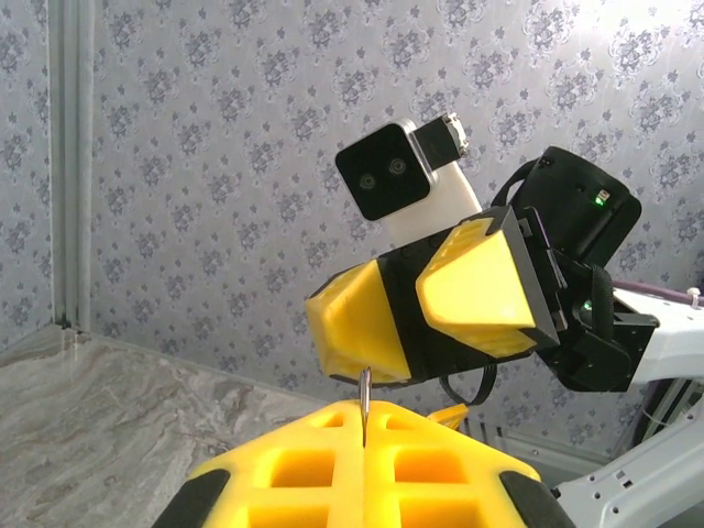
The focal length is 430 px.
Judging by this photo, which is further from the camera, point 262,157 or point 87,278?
point 87,278

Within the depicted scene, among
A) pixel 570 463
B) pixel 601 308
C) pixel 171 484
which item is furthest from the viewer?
pixel 570 463

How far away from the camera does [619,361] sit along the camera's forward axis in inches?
10.72

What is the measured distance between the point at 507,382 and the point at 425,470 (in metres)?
0.725

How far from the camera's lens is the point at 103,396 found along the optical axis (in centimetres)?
61.5

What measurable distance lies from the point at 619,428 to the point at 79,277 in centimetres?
98.5

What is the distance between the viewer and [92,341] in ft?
2.355

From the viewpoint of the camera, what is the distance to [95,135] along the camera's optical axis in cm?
68.6

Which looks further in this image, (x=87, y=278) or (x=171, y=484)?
(x=87, y=278)

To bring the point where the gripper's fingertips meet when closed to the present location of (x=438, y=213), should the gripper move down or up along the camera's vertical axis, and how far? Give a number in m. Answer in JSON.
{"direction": "up", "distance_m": 0.061}

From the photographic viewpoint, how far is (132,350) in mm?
724

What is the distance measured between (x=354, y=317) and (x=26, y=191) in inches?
27.38

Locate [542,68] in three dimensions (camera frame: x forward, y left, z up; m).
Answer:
(0.575, -0.249, 0.263)

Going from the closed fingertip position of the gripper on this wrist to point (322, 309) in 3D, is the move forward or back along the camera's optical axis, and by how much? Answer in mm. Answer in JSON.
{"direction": "forward", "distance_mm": 65}

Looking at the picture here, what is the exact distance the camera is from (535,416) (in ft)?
2.457

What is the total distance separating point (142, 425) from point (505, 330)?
1.952ft

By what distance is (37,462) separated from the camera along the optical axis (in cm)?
50.0

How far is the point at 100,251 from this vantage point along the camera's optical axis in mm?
754

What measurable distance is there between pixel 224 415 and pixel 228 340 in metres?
0.171

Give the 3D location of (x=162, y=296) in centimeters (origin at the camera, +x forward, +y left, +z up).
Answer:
(76.9, 34.9, -5.7)

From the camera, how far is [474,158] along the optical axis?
0.625m

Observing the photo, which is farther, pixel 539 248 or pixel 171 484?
pixel 171 484

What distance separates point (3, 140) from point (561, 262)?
2.319 feet

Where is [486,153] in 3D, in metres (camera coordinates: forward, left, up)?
(0.620, -0.186, 0.160)

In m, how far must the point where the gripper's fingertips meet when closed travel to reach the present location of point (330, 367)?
0.071

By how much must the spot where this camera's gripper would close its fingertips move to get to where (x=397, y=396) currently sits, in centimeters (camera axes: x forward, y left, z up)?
(67.7, -7.1, -20.0)

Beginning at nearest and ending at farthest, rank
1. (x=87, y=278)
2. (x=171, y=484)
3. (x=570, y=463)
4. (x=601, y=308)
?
(x=601, y=308) → (x=171, y=484) → (x=570, y=463) → (x=87, y=278)
